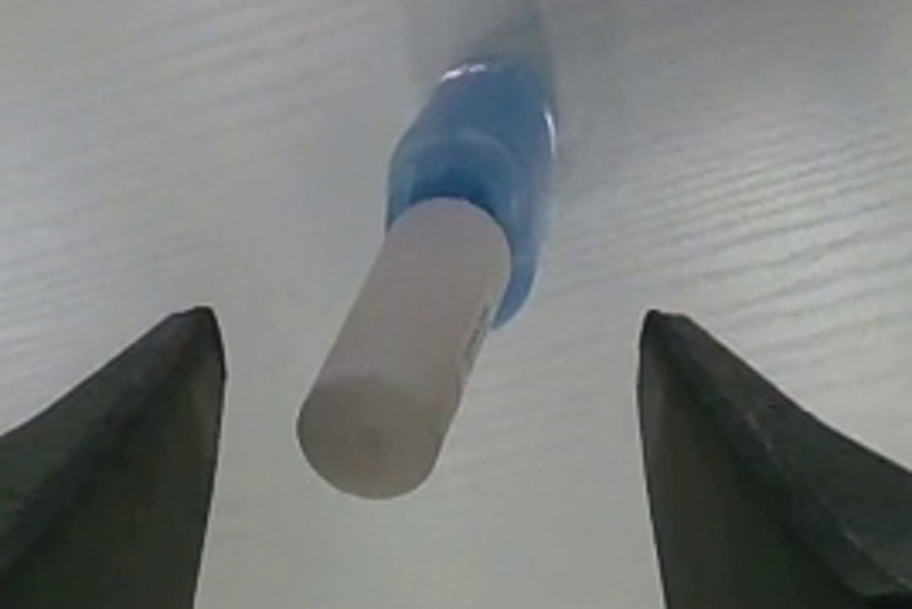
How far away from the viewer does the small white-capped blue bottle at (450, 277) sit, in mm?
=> 152
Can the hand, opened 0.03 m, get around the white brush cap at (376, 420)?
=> yes
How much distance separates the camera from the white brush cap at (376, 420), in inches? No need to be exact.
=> 5
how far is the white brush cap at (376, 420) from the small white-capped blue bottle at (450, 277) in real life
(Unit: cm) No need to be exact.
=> 3
